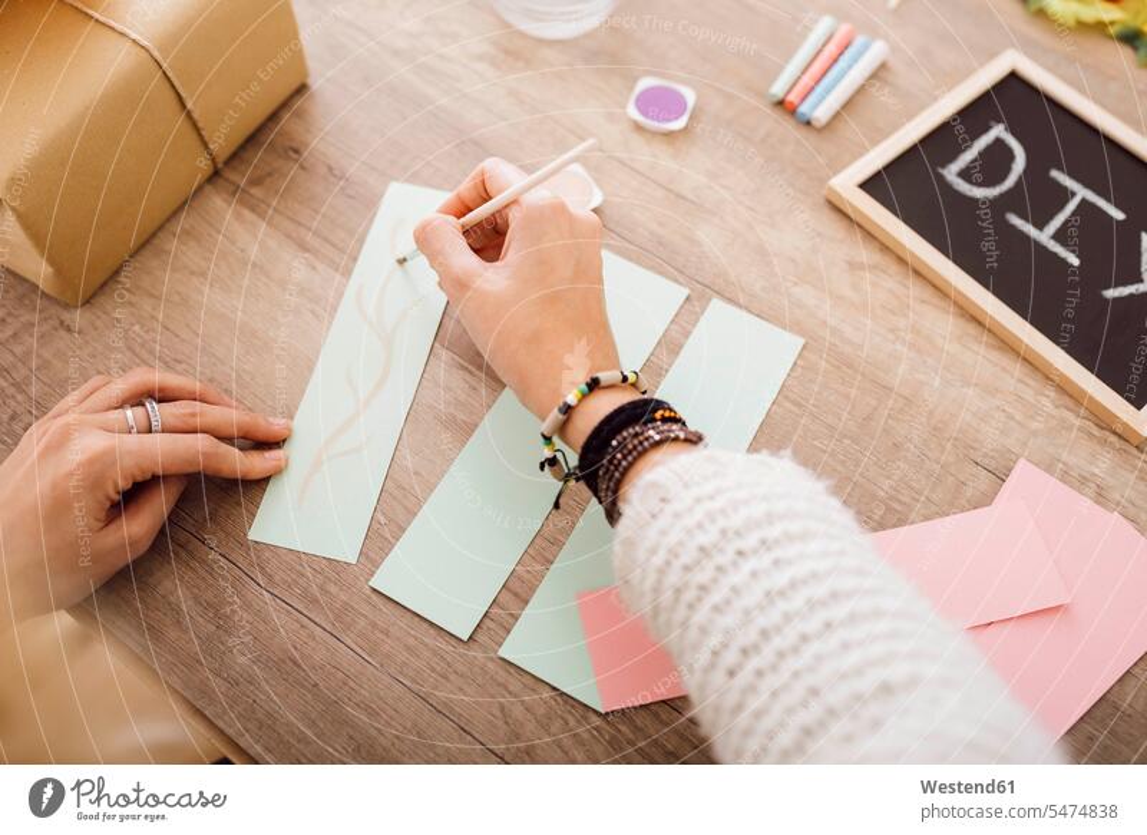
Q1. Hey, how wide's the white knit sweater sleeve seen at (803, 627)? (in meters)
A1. 0.120 meters

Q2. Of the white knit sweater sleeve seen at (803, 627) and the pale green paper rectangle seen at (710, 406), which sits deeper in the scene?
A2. the pale green paper rectangle

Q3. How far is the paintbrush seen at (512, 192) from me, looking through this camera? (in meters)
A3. 0.655 meters

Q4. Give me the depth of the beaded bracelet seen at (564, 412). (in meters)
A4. 0.625 meters

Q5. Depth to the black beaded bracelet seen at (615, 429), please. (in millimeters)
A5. 612 millimeters

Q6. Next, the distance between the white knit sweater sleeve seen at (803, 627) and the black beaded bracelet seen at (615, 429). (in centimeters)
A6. 14.2 centimeters

